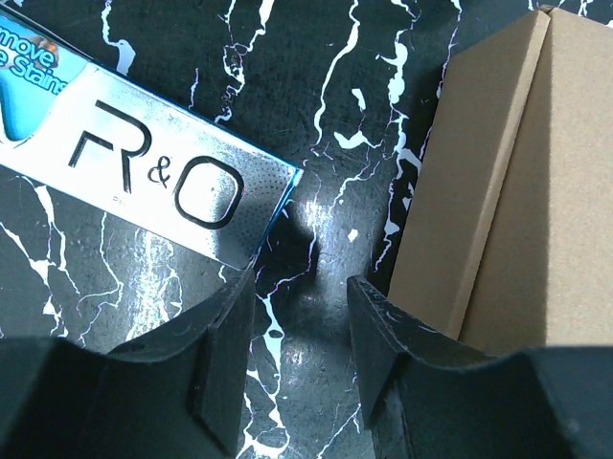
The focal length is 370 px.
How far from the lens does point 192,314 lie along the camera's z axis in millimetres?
95

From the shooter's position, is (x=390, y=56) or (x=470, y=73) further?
(x=390, y=56)

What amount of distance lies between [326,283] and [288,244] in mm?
29

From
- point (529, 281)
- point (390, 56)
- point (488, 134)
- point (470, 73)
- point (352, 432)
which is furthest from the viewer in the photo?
point (352, 432)

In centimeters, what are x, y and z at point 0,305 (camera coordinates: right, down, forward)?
(-14.4, 3.4, 17.3)

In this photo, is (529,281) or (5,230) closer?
(529,281)

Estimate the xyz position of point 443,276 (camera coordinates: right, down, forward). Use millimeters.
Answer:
(54, 17, 147)

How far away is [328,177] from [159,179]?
0.266 ft

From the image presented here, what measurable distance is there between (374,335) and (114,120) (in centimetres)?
11.6

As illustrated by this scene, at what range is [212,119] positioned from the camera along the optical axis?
174mm

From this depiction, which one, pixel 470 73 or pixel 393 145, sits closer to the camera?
pixel 470 73

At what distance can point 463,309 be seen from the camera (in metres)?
0.135

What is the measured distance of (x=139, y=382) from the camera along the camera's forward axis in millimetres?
50

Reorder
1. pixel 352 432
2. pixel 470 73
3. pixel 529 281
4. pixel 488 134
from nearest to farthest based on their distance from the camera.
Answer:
pixel 529 281, pixel 488 134, pixel 470 73, pixel 352 432

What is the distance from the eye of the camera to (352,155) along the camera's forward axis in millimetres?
187

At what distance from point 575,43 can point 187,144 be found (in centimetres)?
13.7

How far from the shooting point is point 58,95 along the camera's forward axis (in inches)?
5.11

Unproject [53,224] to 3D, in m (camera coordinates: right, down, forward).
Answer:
(-0.118, -0.004, 0.171)

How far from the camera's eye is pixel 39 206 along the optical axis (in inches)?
6.63

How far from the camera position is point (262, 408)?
0.201m

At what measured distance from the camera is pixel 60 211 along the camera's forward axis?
6.70 inches

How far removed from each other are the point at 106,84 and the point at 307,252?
112 mm

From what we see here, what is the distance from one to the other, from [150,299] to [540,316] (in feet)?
0.535
